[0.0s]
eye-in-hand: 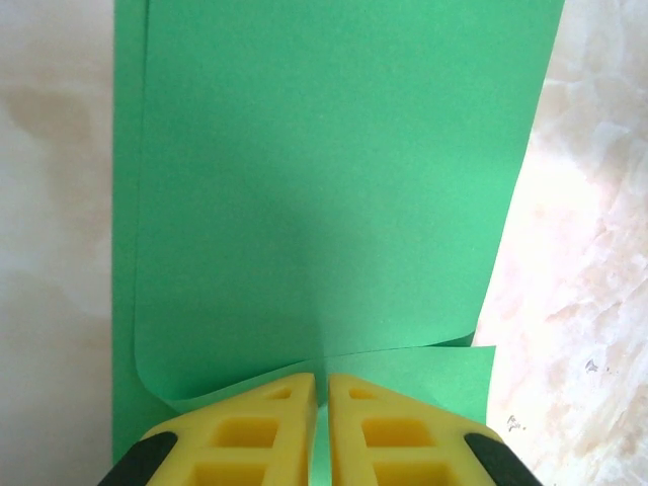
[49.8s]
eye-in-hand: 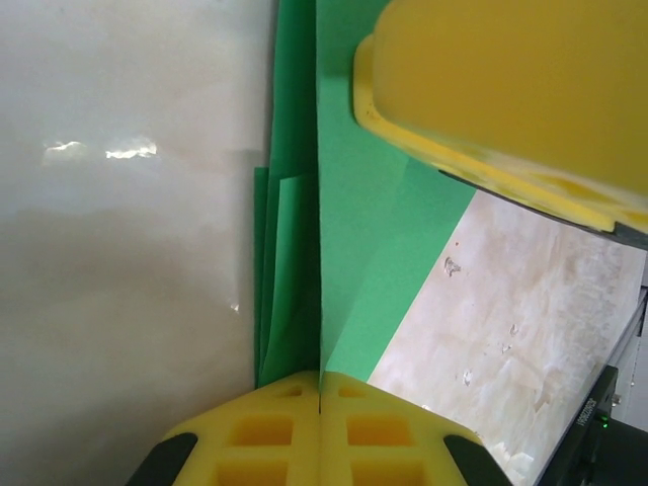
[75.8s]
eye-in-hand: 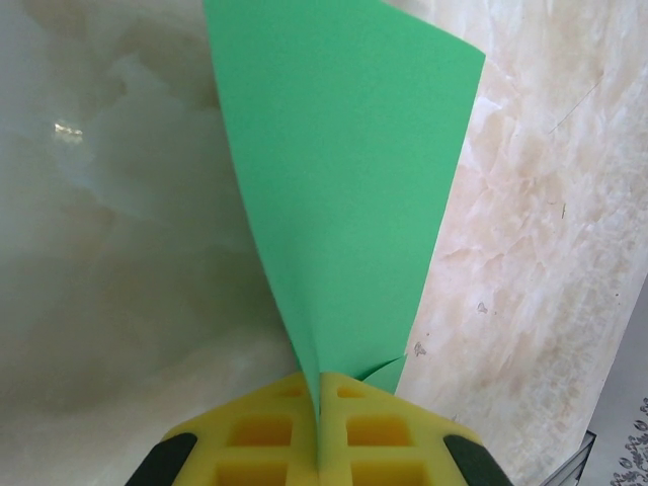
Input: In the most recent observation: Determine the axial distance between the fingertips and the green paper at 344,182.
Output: 5cm
